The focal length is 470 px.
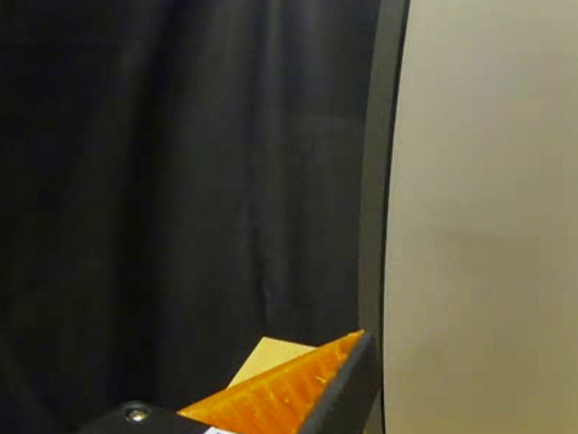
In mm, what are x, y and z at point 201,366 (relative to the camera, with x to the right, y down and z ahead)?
(-231, 381, 1002)

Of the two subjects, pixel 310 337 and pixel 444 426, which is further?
pixel 310 337

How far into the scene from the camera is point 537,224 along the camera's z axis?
259mm

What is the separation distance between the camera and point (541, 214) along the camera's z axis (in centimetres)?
25.5

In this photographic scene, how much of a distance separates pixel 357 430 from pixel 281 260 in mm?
915

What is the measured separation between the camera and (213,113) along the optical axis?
89.3 cm

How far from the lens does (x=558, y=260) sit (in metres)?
0.263

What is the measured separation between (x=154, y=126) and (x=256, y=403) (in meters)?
0.763

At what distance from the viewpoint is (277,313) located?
1.093 m

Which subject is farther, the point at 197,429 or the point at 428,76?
the point at 428,76

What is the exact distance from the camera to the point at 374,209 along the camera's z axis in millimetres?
289

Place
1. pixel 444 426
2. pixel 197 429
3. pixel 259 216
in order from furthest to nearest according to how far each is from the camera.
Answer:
1. pixel 259 216
2. pixel 444 426
3. pixel 197 429

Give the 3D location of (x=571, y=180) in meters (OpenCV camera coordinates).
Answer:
(0.171, -0.022, 0.240)

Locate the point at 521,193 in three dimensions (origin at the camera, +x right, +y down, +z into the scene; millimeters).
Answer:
(142, -14, 254)

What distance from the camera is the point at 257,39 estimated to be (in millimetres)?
890

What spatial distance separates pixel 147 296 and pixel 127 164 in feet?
0.969

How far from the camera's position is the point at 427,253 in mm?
292

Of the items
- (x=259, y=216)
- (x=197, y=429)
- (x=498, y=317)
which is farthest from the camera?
(x=259, y=216)

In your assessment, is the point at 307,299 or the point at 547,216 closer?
the point at 547,216

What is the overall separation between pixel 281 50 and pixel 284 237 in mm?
447

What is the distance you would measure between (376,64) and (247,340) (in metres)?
0.909

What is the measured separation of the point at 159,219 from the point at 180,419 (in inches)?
32.17

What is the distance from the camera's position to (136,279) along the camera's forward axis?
2.762 feet
